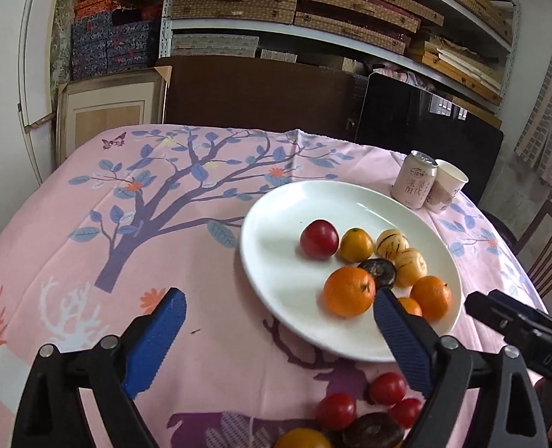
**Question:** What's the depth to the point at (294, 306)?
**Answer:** 0.211 metres

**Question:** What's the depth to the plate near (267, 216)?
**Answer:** 0.279 metres

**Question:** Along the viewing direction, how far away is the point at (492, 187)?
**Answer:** 1.119 metres

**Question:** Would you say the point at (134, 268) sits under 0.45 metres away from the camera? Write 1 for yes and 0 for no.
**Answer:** 1

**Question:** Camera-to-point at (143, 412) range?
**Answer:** 0.125 metres

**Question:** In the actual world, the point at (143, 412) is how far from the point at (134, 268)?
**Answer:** 0.141 metres

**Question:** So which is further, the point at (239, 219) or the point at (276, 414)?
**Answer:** The point at (239, 219)

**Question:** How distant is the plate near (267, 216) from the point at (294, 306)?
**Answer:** 0.109 metres

